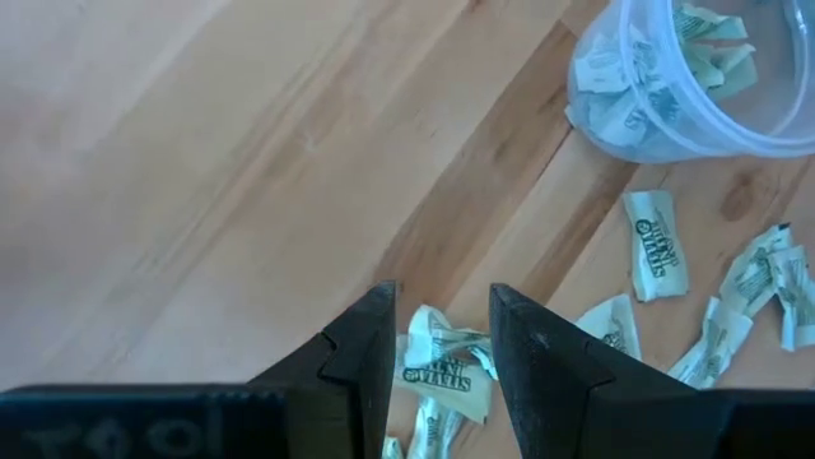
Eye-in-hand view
Image-frame vertical shift to point the gripper at the crumpled sachet near 438,364 = down
axial distance tip to the crumpled sachet near 438,364 (centimetres) = 7.3
